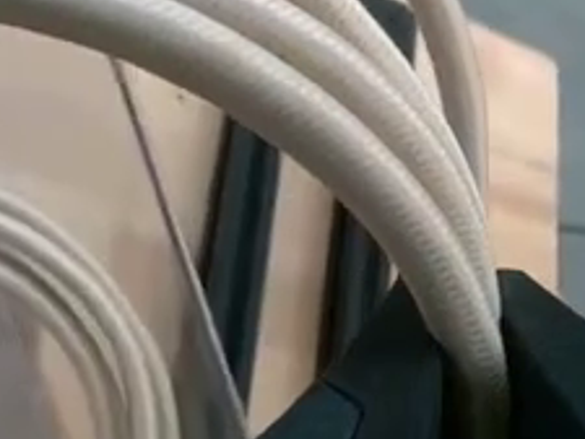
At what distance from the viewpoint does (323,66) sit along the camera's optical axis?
8.2 centimetres

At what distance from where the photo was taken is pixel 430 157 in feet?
0.287

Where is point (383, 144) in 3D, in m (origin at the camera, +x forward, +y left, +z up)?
(0.086, -0.009, 0.008)

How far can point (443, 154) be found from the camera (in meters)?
0.089

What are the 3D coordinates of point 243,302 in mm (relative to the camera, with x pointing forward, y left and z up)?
(317, 17, -30)

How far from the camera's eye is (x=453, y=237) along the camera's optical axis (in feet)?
0.286

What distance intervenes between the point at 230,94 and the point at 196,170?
249 mm

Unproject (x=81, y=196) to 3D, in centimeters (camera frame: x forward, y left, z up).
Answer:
(30.4, 7.1, 0.9)

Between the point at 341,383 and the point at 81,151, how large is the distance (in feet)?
0.813

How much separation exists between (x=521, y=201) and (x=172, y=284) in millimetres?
190

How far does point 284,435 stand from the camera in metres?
0.067

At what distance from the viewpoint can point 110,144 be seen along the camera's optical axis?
31.2cm

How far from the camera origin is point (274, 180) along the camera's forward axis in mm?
333

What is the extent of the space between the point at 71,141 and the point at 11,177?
24 millimetres

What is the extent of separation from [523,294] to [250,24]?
45 mm

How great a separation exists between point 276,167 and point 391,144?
0.250m

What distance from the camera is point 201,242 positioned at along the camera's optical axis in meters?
0.321

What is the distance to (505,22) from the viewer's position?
1.752 meters
